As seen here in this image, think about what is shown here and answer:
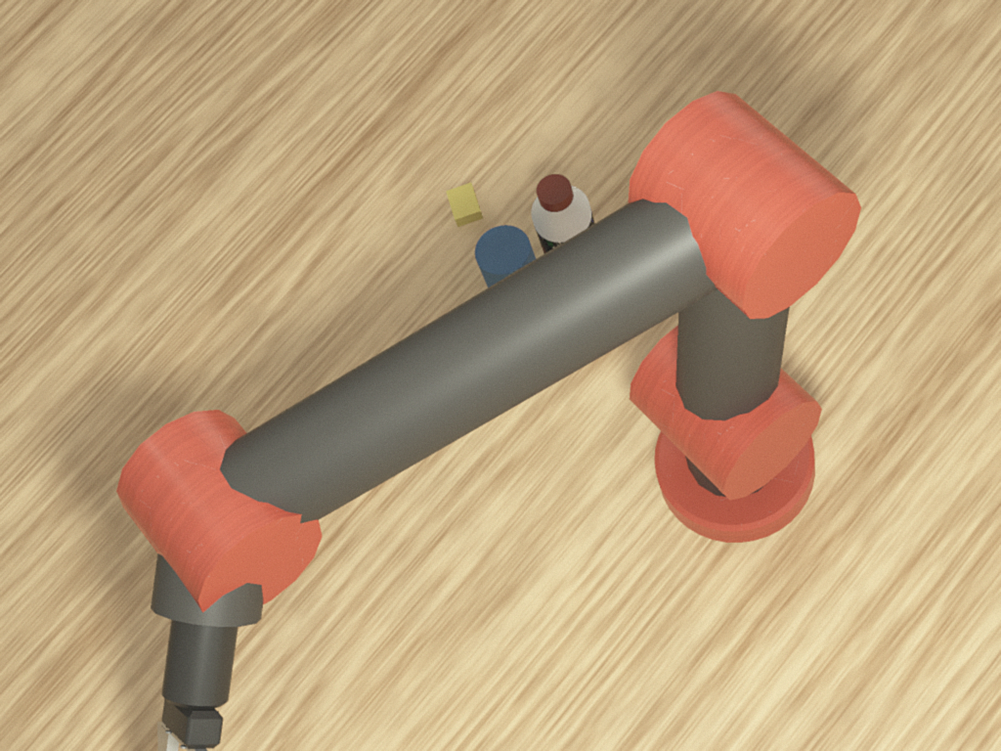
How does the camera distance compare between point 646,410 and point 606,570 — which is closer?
point 646,410

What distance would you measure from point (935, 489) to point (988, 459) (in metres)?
0.049

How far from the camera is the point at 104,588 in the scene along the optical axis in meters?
1.396

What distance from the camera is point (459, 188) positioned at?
1486 millimetres

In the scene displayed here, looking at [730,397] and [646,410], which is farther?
[646,410]

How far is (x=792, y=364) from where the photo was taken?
4.455 ft

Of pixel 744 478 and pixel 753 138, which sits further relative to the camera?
pixel 744 478

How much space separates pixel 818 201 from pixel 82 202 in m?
0.883

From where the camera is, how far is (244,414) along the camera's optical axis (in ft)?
4.736

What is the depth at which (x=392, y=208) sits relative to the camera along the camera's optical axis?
150.8 centimetres

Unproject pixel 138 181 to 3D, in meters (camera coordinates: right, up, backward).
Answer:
(-0.358, 0.192, -1.582)

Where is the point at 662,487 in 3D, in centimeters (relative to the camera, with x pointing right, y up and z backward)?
(13.1, -9.1, -129.9)

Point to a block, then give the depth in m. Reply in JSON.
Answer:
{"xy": [464, 204], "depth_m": 1.477}

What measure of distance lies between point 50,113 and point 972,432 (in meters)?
0.964

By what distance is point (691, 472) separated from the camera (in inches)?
50.89

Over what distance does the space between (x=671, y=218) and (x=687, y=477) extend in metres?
0.366

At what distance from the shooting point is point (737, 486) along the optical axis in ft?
3.895

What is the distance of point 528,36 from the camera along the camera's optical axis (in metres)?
1.564
